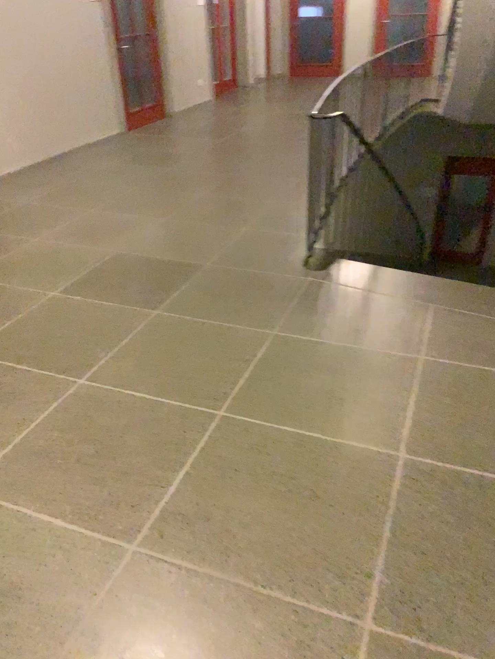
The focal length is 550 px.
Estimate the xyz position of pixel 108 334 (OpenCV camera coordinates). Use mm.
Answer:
(-707, 63, 2807)

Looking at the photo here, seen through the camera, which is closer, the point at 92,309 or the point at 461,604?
the point at 461,604

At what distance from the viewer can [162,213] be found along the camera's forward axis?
438 centimetres

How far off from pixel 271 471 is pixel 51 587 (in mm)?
782

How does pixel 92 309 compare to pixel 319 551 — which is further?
pixel 92 309

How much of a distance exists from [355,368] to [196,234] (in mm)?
1935

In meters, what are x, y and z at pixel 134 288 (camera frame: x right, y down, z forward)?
(-0.67, -0.20, 3.26)

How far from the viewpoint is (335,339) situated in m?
2.69

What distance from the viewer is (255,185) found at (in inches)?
195

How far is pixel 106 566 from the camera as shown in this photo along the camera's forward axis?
5.36ft

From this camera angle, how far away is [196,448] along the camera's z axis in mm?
2062

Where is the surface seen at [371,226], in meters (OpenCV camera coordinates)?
(0.92, -0.71, 4.06)

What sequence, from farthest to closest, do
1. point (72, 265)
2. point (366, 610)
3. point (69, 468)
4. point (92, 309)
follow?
point (72, 265) → point (92, 309) → point (69, 468) → point (366, 610)

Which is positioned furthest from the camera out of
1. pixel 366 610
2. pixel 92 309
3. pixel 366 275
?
pixel 366 275

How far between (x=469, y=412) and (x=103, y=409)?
4.88 feet

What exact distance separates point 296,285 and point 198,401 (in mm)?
1178

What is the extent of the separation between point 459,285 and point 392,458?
1.53 metres

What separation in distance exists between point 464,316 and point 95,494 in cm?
199

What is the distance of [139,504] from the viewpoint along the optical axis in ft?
6.01

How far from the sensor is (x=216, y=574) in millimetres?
1600

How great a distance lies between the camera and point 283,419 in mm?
2193

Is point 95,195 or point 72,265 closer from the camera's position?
point 72,265

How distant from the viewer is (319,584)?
156 cm
